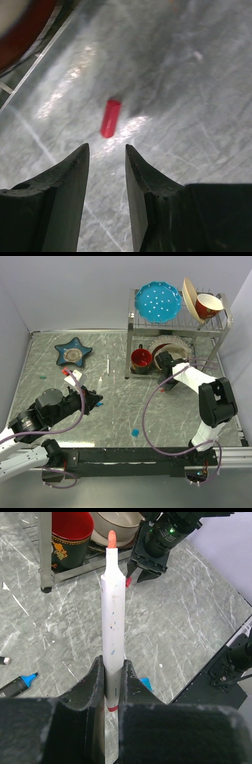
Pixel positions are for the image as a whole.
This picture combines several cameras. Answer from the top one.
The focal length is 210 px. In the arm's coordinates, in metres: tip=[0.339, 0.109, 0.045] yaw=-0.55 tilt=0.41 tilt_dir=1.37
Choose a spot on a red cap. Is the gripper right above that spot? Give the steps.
Red cap: pixel (110, 118)
Going straight down, the gripper lands at: (112, 133)
Gap right in the picture ≈ -0.001 m
Gap up in the picture ≈ 0.013 m
Picture right, in the arm's axes = (cos(yaw), sin(yaw)) = (cos(-0.55), sin(-0.55)) = (0.853, -0.523)
Picture up, in the arm's axes = (-sin(yaw), cos(yaw)) = (0.523, 0.853)
Move = gap right × picture right + gap up × picture up = -0.001 × (0.853, -0.523) + 0.013 × (0.523, 0.853) = (0.006, 0.012) m
New position = tip + move = (0.339, 0.109) + (0.006, 0.012) = (0.345, 0.121) m
Distance to move = √(0.006² + 0.012²) = 0.013 m
Lined up (within 0.02 m)? 0.013 < 0.02, so yes
